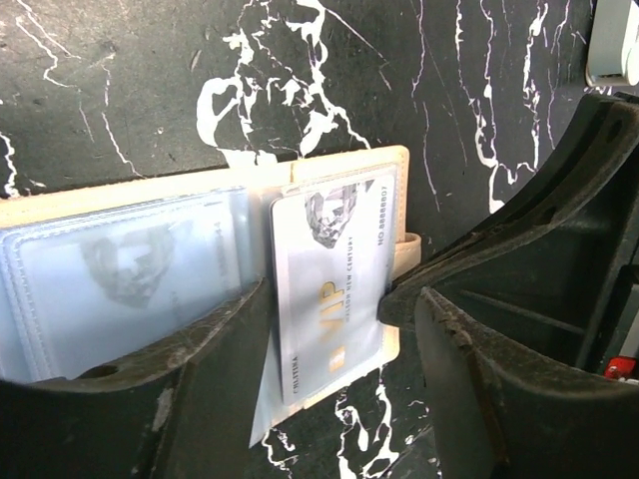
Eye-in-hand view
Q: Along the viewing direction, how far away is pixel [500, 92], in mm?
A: about 225mm
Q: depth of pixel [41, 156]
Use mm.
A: about 109mm
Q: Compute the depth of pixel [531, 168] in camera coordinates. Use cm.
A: about 26.4cm
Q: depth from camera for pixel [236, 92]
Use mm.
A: about 136mm
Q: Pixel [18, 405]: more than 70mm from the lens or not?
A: no
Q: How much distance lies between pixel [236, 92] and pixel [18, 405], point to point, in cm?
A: about 11.2cm
